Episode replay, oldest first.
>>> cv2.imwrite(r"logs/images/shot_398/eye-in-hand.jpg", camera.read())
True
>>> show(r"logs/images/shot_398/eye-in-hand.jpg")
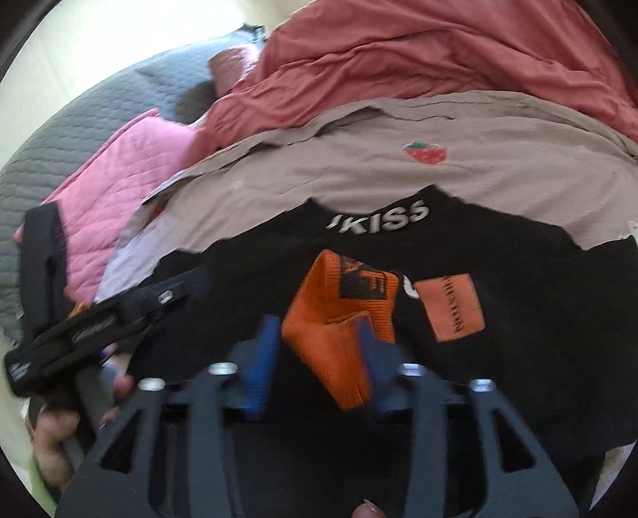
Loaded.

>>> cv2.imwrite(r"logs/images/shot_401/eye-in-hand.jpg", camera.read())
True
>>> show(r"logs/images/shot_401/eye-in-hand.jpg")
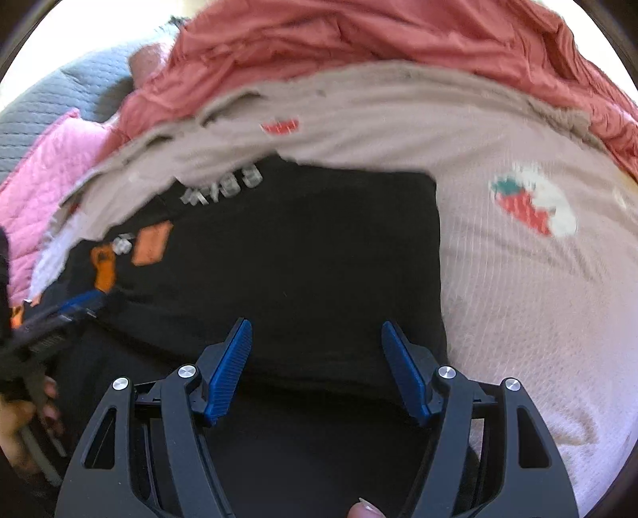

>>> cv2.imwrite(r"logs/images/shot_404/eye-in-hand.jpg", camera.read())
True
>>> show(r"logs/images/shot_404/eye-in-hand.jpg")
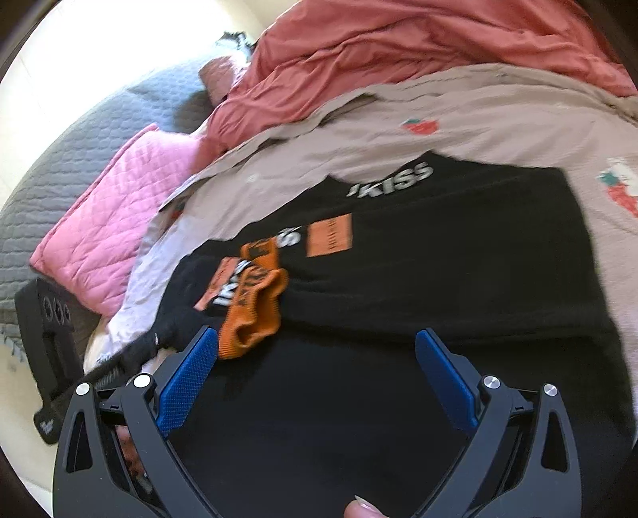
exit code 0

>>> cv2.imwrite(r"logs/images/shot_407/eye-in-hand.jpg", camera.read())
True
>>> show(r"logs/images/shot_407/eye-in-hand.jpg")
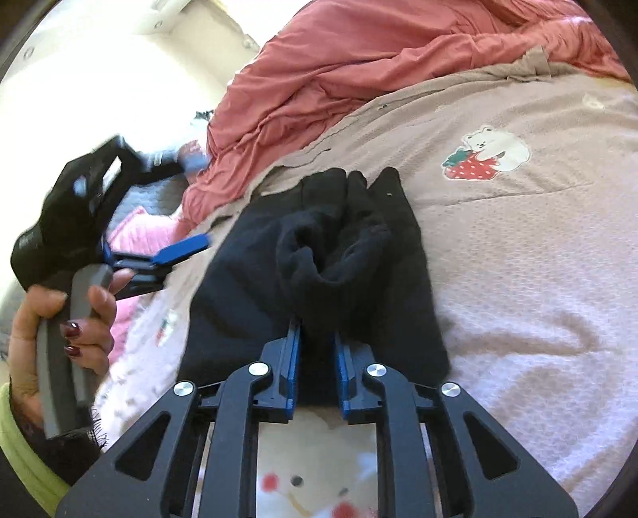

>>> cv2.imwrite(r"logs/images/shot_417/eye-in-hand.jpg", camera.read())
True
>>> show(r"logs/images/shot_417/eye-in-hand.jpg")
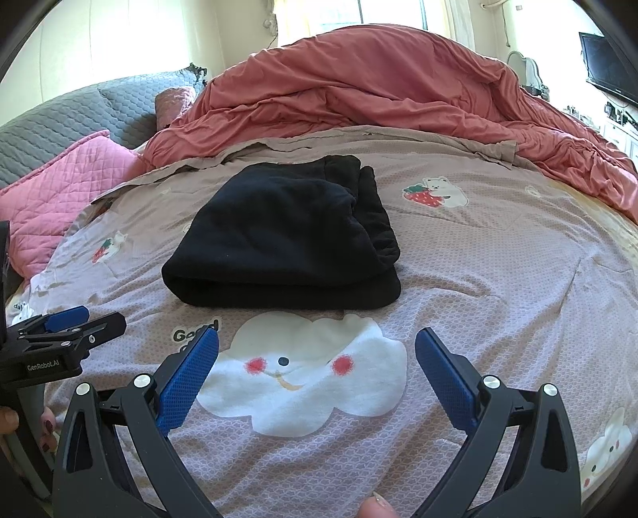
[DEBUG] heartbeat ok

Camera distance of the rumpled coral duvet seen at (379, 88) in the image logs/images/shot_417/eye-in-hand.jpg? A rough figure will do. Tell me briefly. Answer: Looks like 0.52 metres.
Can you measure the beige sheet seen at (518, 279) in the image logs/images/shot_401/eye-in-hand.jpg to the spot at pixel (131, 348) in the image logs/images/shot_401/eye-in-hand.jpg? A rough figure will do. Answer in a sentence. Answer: They're about 0.28 metres apart.
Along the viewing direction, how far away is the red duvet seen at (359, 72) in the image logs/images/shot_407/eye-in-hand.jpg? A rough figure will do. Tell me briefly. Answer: Roughly 0.40 metres.
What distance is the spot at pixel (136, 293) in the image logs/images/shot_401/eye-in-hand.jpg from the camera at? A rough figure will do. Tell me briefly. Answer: Around 0.17 metres.
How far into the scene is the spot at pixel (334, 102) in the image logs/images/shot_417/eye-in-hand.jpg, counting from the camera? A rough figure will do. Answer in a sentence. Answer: It's roughly 0.57 metres from the lens.
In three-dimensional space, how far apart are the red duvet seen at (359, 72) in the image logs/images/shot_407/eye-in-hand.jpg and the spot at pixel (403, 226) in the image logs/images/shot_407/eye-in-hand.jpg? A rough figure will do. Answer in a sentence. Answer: I'd say 0.44 metres.
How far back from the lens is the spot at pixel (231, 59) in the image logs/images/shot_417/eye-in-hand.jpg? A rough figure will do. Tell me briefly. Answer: 2.00 metres or so.
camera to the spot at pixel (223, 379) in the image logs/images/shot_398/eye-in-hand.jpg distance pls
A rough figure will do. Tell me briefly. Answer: 0.07 metres or so.
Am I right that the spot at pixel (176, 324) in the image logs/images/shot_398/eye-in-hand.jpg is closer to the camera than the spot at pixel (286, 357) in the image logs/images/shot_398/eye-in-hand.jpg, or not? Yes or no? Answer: no
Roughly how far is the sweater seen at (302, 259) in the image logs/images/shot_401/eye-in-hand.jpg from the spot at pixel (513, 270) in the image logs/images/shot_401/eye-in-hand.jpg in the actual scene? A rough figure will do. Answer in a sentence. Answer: I get 0.14 metres.
